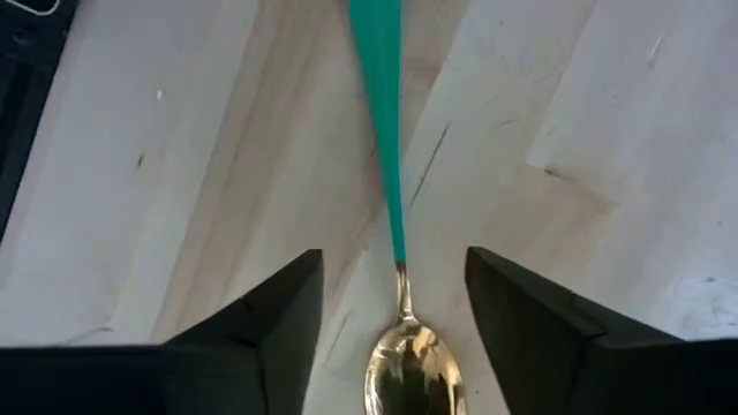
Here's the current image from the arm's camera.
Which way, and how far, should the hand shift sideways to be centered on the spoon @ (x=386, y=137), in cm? Left 0.3cm.
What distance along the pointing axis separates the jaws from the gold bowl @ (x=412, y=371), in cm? ~2.2cm.
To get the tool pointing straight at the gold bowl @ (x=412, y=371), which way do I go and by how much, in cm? Right 0.8cm, then down 6.0cm.
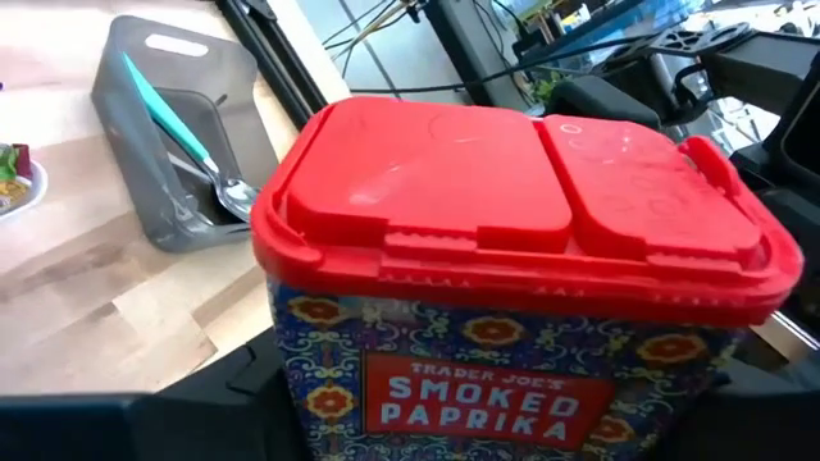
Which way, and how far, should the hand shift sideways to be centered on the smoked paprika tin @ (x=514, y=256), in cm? Right 0.2cm.
